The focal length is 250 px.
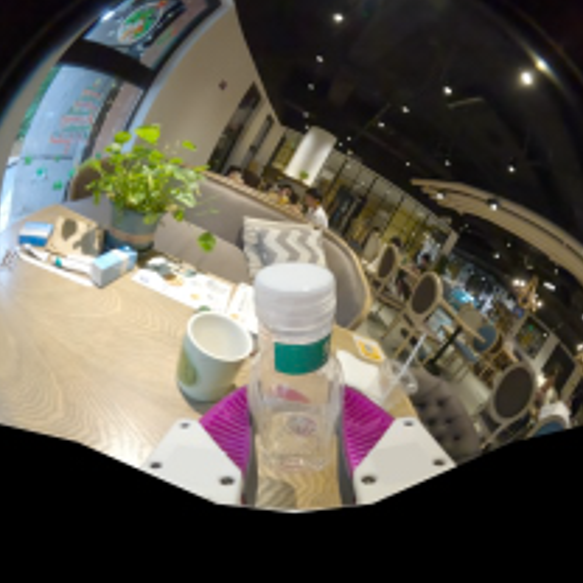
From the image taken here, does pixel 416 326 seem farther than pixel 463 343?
No

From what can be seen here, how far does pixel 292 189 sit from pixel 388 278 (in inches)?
92.78

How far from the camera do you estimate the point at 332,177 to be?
5664mm

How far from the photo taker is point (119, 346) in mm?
284

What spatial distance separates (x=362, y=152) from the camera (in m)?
5.061

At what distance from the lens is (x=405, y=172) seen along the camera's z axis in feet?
16.670

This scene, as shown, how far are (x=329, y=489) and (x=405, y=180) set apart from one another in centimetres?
642.3

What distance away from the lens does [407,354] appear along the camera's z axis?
2.706 m

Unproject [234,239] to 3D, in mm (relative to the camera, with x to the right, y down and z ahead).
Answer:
(-348, -314, 1437)

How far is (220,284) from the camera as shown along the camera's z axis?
58.3 cm

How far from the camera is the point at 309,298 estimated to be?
88mm

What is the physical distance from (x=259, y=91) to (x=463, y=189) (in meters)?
4.044

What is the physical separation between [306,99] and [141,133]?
193.95 inches

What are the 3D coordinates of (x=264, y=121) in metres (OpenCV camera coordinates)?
(-0.609, -3.787, 4.497)

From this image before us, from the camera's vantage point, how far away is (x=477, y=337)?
2.432 m

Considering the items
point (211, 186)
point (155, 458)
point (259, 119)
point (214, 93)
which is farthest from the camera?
point (259, 119)

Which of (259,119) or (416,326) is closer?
(416,326)

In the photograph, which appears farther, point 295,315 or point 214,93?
point 214,93

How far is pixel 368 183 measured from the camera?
565.6cm

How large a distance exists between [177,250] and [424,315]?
7.238 ft

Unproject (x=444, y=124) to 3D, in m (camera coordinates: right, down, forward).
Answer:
(2.100, -2.306, 2.241)

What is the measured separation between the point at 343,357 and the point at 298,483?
354 millimetres

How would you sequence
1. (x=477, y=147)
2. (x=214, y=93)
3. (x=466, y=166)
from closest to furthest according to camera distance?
(x=214, y=93) → (x=477, y=147) → (x=466, y=166)
